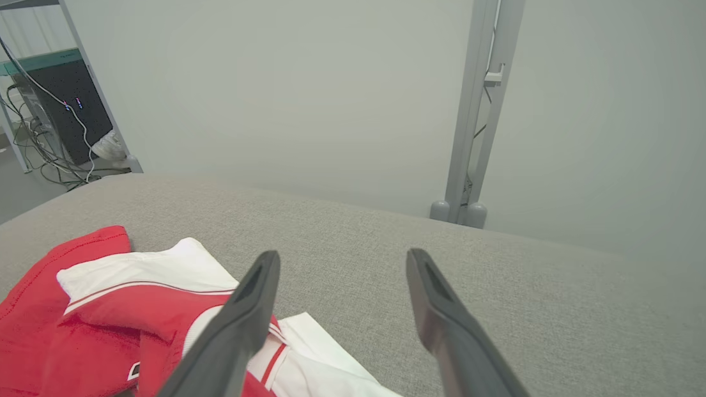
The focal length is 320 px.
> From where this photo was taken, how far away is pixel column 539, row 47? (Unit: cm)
50.9
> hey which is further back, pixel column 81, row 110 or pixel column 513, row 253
pixel column 81, row 110
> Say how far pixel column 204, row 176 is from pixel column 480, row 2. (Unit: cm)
78.8
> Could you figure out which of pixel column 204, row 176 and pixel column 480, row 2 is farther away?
pixel column 204, row 176
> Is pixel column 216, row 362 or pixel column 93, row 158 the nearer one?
pixel column 216, row 362
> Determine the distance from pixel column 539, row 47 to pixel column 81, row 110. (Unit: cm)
194.2
